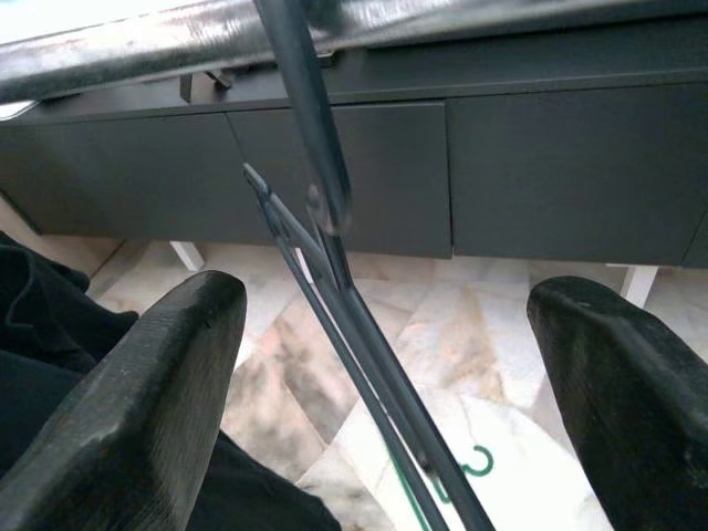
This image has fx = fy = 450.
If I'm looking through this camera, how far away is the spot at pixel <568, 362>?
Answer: The spot at pixel <568, 362> sits about 8.4 cm away.
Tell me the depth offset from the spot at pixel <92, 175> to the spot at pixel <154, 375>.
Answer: Close to -87.9 cm.
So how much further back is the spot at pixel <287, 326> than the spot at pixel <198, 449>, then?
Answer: My estimate is 99.3 cm.
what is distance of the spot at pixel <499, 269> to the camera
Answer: That's 106.3 cm.
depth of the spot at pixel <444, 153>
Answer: Its depth is about 67.8 cm.
